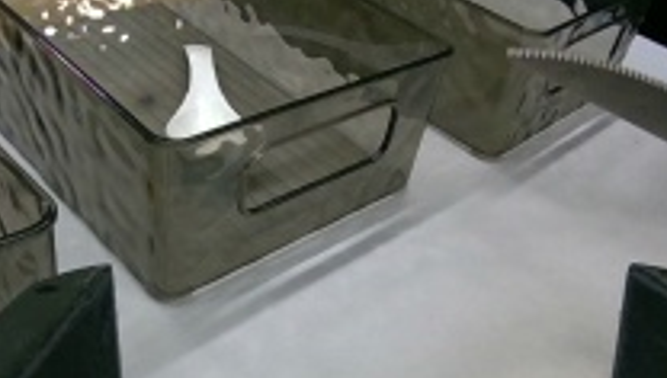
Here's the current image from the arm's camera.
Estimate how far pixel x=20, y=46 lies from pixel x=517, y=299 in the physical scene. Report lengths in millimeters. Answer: 233 mm
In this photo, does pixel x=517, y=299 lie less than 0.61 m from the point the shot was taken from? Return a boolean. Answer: true
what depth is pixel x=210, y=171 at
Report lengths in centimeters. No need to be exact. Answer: 24 cm
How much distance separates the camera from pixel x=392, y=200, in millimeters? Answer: 349 mm
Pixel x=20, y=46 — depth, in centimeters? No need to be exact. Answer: 28 cm
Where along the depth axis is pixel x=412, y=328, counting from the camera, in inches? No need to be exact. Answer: 11 in
